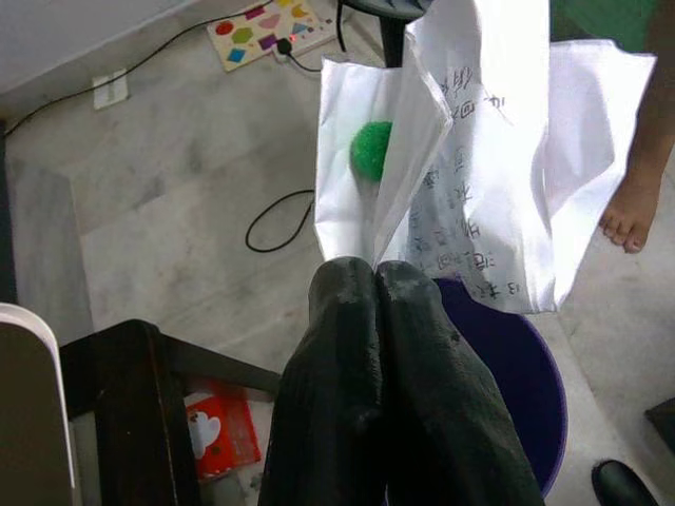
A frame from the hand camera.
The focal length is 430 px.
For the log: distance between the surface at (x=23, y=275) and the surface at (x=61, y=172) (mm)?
267 millimetres.
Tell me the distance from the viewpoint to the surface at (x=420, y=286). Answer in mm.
88 millimetres.
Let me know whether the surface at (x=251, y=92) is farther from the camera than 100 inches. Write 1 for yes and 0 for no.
0
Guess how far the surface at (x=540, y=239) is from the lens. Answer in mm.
96 millimetres.
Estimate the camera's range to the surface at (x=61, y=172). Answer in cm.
105.0 centimetres.
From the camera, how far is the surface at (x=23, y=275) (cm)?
95.3 centimetres.
